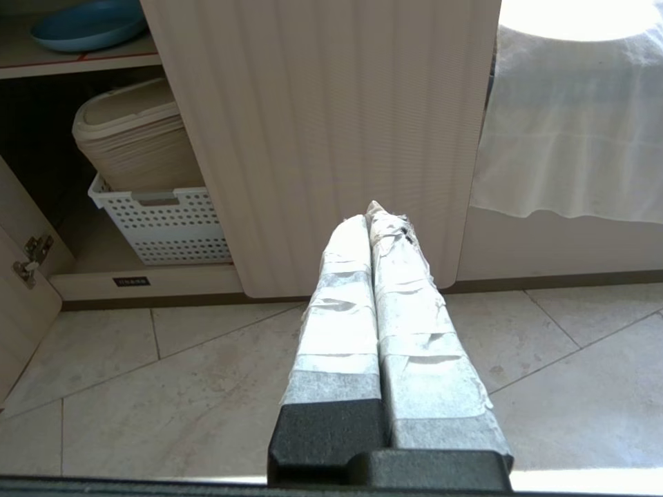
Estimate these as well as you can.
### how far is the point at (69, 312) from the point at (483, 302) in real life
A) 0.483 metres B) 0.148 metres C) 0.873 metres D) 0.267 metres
C

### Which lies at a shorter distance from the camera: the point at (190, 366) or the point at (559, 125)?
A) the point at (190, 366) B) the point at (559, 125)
B

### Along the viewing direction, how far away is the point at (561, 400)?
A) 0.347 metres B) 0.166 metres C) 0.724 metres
C

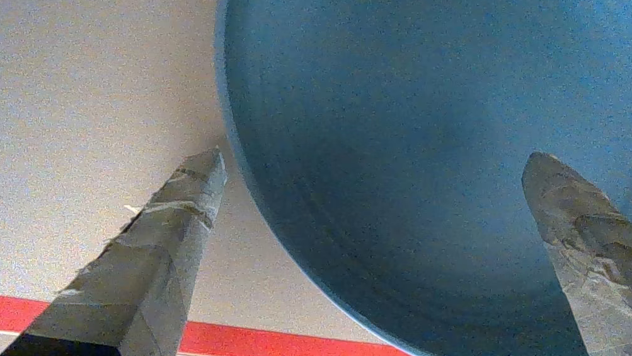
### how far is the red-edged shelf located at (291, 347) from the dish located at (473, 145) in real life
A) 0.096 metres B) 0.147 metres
A

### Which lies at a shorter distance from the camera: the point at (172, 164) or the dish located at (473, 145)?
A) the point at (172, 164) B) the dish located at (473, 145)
A

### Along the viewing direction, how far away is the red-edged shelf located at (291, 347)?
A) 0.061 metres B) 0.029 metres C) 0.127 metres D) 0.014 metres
C

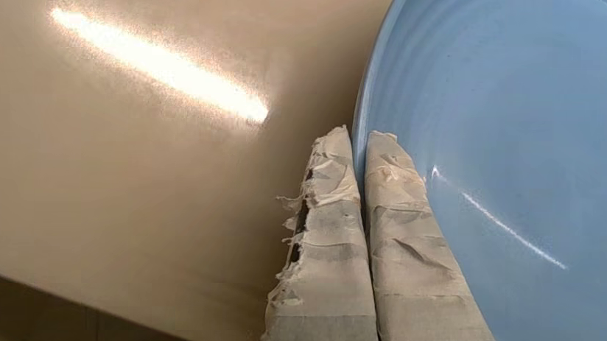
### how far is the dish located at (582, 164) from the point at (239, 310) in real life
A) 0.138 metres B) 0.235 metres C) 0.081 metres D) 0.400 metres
A

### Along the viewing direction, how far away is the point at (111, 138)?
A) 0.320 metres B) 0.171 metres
B

